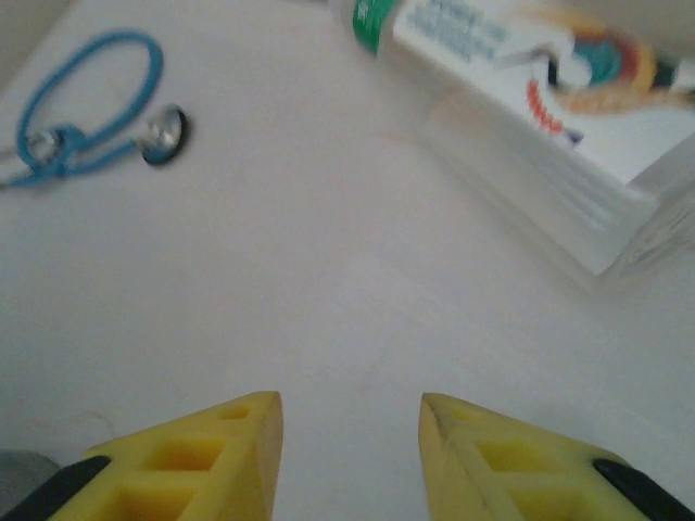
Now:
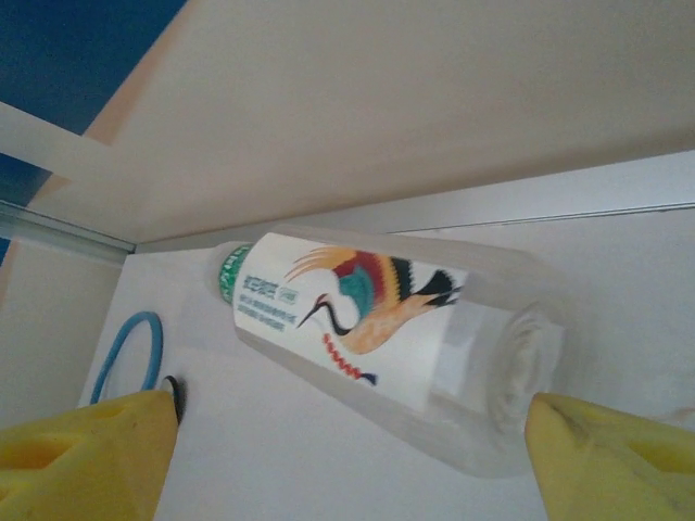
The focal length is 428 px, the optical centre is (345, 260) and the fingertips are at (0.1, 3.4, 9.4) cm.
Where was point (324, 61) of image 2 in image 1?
out of view
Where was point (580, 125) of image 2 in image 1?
out of view
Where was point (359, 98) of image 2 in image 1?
out of view
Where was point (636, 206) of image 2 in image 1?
out of view
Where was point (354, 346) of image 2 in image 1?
[567, 104]
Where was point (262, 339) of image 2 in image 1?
[431, 58]
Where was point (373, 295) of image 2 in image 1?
[617, 71]
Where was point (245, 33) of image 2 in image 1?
out of view
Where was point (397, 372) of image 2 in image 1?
[615, 142]
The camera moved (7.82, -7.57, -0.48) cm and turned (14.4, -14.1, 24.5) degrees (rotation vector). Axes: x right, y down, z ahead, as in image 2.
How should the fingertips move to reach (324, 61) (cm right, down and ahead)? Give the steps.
Same point in image 1: out of view, so can't triangulate
Depth ≈ 15.3 cm
Right of the camera = (x - centre x) × depth / focal length = (324 - 345) × 15.3 / 428 = -0.8 cm
Down from the camera = (y - centre y) × depth / focal length = (61 - 260) × 15.3 / 428 = -7.1 cm
From the fingertips = (right, down, depth) - fingertips = (-0.8, -7.1, 15.3) - (0.1, 3.4, 9.4) = (-0.9, -10.5, 5.9) cm
Would closing now pinch that exact spot? no
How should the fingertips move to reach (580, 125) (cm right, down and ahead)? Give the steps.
Same point in image 1: out of view, so can't triangulate
Depth ≈ 15.5 cm
Right of the camera = (x - centre x) × depth / focal length = (580 - 345) × 15.5 / 428 = 8.5 cm
Down from the camera = (y - centre y) × depth / focal length = (125 - 260) × 15.5 / 428 = -4.9 cm
From the fingertips = (right, down, depth) - fingertips = (8.5, -4.9, 15.5) - (0.1, 3.4, 9.4) = (8.4, -8.3, 6.1) cm
Would closing now pinch that exact spot? no
